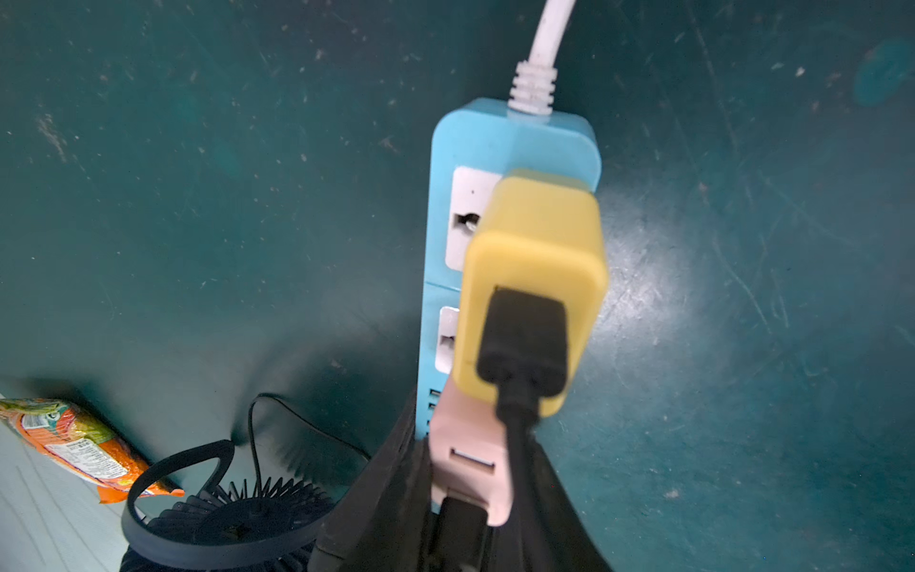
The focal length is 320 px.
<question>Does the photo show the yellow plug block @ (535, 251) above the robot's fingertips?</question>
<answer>Yes.</answer>
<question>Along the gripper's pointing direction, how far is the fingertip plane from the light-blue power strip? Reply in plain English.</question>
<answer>Along where the gripper points, the separation between its tips and the light-blue power strip is 3.2 cm.</answer>
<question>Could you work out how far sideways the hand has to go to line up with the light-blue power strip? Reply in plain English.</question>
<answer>Taken left-right from the claw, the light-blue power strip is located 0.7 cm to the right.</answer>
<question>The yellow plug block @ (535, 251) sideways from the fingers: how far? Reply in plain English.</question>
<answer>I need to move sideways to line up with the yellow plug block, and the move is 1.4 cm to the right.</answer>
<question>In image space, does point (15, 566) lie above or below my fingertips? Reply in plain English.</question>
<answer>Point (15, 566) appears below the fingertips in the photo.</answer>
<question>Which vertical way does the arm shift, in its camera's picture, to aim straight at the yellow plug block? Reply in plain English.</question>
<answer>To line up on the yellow plug block, the camera view shows the gripper should go up.</answer>
